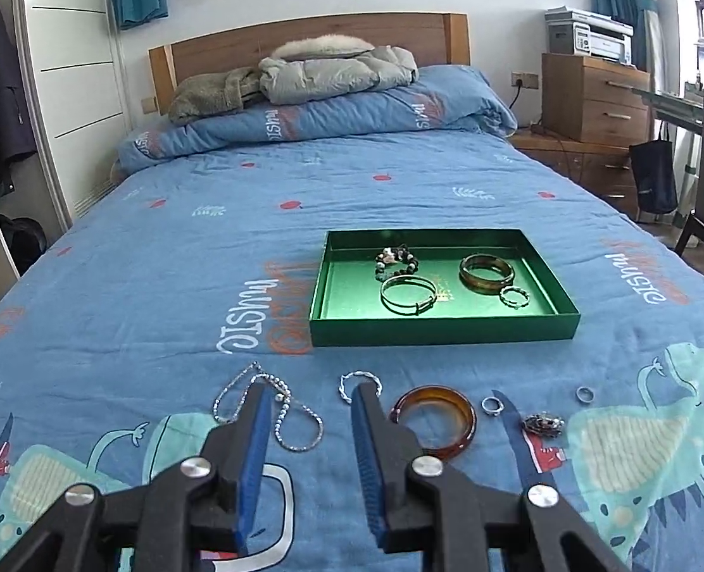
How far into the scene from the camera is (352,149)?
1.17m

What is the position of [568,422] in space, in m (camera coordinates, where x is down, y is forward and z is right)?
(0.123, 0.303, 0.202)

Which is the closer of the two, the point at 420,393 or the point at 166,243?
the point at 420,393

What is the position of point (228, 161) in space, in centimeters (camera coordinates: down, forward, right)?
(-41.0, 117.6, -39.4)

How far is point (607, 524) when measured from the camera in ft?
0.70

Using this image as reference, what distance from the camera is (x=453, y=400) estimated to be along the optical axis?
0.34 meters

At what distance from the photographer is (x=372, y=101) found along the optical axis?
132.4 centimetres

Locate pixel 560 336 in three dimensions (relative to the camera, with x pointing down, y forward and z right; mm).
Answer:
(56, 391, 236)

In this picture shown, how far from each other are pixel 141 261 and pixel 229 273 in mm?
208

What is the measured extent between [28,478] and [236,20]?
1967 mm

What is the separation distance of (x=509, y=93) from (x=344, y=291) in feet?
6.14

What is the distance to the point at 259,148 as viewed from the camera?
1299 mm

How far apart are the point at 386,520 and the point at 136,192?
3.962ft

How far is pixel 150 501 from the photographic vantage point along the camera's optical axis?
6.2 cm

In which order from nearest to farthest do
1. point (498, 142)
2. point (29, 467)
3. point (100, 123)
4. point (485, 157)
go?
point (29, 467), point (485, 157), point (498, 142), point (100, 123)

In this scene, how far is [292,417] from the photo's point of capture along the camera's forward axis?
33.7 centimetres

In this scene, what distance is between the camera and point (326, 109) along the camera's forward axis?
1.31 m

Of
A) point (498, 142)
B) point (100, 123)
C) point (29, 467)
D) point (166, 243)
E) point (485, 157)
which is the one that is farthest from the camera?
point (100, 123)

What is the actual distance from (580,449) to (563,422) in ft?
0.10

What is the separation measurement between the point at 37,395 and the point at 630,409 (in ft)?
2.20

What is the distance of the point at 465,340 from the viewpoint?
396 millimetres

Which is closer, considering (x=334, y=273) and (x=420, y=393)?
(x=420, y=393)

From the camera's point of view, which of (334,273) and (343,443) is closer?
(343,443)
